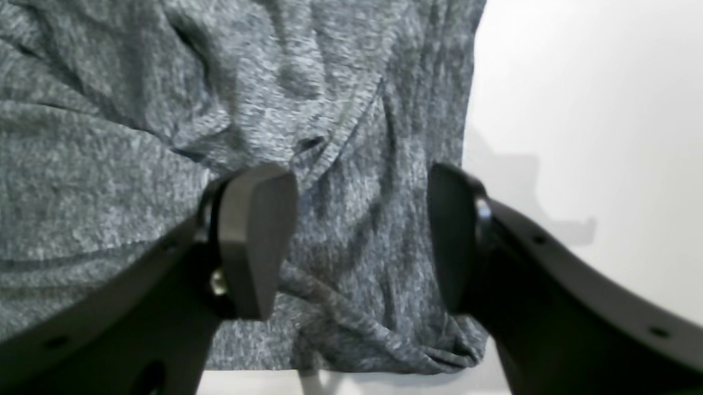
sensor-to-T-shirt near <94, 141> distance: 18 cm.
